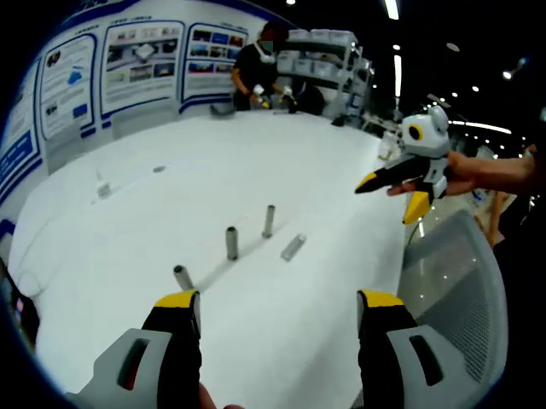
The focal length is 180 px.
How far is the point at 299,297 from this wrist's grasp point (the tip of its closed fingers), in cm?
11.4

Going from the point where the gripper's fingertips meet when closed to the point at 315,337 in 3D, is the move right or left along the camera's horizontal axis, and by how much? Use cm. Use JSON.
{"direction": "right", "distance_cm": 4.2}

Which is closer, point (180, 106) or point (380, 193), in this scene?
point (380, 193)

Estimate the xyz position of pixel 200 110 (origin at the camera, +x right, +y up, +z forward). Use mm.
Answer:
(-989, 1285, 1962)

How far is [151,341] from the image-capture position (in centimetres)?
4.8

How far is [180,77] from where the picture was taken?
147.1cm

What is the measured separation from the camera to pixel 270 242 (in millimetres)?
280

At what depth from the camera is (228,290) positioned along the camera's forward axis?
20.6 cm

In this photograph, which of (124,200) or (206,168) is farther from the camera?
(206,168)

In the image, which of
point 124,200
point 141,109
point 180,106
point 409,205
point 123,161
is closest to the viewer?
point 409,205

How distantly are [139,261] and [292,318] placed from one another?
8.98 inches

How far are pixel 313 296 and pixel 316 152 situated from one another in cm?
55.3

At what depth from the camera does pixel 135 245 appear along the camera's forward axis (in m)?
0.222

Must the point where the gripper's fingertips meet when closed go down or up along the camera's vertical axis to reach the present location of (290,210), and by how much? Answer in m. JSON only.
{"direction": "up", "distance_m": 0.056}

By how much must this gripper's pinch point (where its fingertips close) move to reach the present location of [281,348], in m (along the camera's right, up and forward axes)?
(0.002, -0.094, 0.040)

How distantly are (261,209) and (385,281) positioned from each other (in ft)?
0.843

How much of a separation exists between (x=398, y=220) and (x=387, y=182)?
191mm

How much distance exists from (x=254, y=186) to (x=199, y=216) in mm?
147

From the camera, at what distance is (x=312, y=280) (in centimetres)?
23.3

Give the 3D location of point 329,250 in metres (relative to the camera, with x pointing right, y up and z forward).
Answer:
(0.087, -0.068, 0.281)

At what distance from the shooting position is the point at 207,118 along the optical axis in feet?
3.080

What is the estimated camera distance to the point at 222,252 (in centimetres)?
25.0

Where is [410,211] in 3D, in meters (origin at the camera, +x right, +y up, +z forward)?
(0.135, -0.003, 0.146)

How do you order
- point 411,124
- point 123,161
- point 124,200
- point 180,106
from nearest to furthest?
point 411,124, point 124,200, point 123,161, point 180,106

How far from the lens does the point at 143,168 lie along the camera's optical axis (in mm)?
405

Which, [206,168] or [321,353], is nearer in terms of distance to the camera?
[321,353]

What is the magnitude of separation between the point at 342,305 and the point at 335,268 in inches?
2.41
